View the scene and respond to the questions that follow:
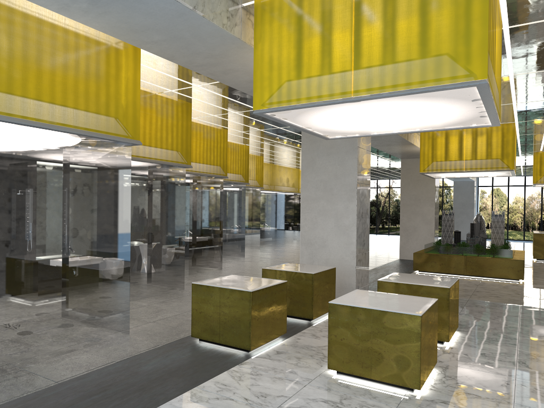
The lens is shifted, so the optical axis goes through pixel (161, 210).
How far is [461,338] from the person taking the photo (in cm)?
931

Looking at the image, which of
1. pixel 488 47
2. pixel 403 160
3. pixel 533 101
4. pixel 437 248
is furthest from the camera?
pixel 403 160

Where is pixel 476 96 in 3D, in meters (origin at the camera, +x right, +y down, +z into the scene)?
(4.25, -1.54, 6.11)

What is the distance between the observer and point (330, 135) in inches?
371

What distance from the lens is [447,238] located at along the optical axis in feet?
66.1

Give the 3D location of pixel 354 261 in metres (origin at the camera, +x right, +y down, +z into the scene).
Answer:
(5.37, 1.40, 12.67)

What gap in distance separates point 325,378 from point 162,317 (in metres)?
4.43

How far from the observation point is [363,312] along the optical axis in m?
6.78

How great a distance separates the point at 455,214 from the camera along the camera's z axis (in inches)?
1643

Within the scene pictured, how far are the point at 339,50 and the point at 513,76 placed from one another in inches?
310

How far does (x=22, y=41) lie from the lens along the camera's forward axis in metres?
7.05

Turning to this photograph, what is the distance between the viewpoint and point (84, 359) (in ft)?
25.2

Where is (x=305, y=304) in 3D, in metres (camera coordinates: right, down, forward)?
(3.28, 2.15, 10.41)

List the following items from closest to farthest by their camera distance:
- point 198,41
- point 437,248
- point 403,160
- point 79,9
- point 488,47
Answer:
point 488,47 → point 79,9 → point 198,41 → point 437,248 → point 403,160

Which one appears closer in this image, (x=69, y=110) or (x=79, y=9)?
(x=79, y=9)

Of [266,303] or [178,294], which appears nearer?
[266,303]

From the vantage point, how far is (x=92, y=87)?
8.18 metres

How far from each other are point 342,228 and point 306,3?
771cm

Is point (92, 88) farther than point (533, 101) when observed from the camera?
No

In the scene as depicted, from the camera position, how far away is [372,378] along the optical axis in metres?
6.71

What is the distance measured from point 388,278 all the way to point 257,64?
5.61 m

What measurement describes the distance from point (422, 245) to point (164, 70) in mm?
19304

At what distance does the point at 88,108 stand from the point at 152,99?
5.02m
